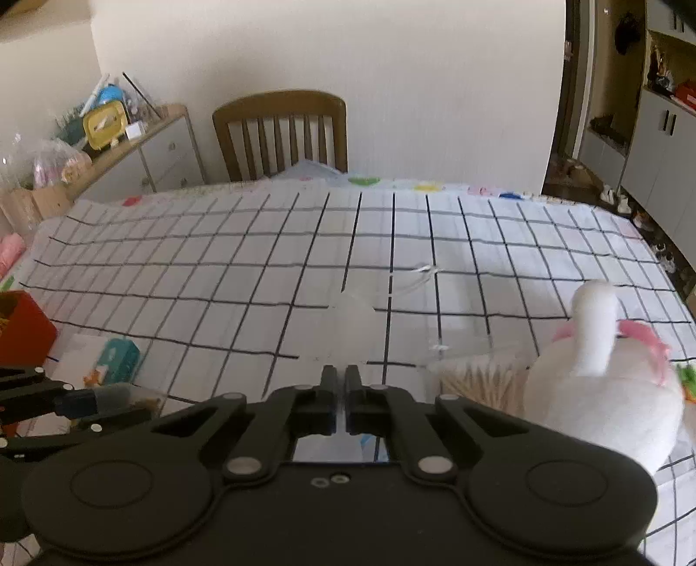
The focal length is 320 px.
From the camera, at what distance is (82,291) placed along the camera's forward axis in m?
0.30

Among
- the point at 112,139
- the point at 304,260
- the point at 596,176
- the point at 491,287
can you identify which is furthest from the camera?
the point at 596,176

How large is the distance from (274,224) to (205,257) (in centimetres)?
8.2

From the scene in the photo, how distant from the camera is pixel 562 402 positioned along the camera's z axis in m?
0.12

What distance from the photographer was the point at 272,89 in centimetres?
87.6

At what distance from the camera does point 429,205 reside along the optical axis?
349mm

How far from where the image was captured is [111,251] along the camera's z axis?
0.35 metres

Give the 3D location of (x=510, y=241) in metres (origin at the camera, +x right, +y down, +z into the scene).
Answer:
(0.173, -0.057, 0.296)

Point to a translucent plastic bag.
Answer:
(355, 317)

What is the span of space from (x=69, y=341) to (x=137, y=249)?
0.522 ft

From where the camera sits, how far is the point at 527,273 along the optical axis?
0.27 metres

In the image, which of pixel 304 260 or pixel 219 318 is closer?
pixel 219 318

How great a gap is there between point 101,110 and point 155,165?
0.916 ft

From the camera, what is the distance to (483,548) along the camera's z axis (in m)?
0.04

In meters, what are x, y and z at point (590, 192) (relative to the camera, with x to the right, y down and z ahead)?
(1.891, -0.794, 1.823)

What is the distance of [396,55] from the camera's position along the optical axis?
0.77m

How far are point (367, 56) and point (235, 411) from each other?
1.04 metres

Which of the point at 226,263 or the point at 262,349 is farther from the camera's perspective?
the point at 226,263
